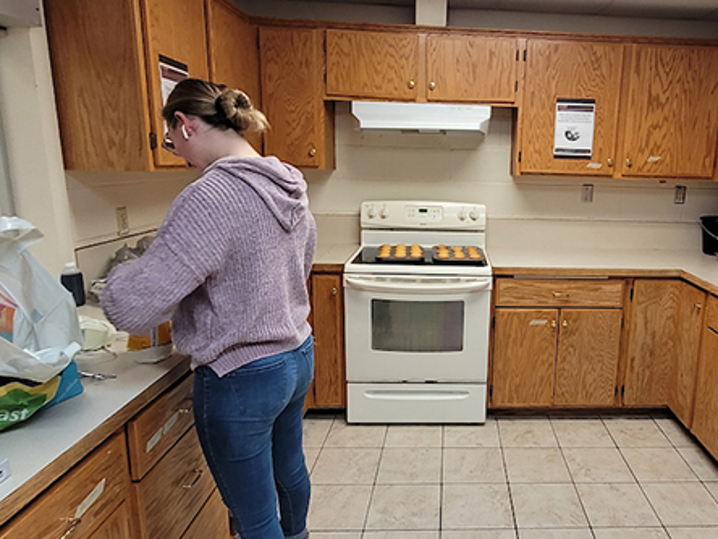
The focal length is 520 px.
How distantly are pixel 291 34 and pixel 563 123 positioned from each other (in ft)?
4.91

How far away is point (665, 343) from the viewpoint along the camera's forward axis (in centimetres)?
251

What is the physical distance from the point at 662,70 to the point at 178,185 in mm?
2594

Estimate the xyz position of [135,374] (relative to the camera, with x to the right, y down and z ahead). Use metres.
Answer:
(-0.54, 0.27, 1.49)

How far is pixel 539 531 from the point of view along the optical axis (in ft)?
6.36

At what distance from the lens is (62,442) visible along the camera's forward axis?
3.87 feet

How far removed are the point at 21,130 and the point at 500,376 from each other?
2.20 metres

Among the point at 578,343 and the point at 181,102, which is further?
the point at 578,343

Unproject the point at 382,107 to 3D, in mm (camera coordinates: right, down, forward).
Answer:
(145, -832, 2738)

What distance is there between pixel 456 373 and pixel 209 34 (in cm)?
190

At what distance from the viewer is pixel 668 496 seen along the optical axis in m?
2.03

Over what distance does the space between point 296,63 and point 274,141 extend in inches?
16.5

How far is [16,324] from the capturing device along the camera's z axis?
126cm

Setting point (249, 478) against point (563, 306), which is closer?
point (249, 478)

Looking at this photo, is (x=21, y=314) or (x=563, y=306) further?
(x=563, y=306)

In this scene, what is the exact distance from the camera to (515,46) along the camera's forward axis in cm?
264

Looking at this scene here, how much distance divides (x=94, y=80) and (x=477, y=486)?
2.09m

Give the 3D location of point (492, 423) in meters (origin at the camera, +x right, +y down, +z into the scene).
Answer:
(0.75, 0.85, 2.79)

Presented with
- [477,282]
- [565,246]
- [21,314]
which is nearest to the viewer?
[21,314]

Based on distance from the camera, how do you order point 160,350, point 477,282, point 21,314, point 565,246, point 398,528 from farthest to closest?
point 565,246 → point 477,282 → point 398,528 → point 160,350 → point 21,314

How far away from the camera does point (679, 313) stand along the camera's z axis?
2.43 metres

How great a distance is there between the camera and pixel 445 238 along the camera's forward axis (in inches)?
122

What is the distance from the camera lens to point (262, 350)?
1.38 m
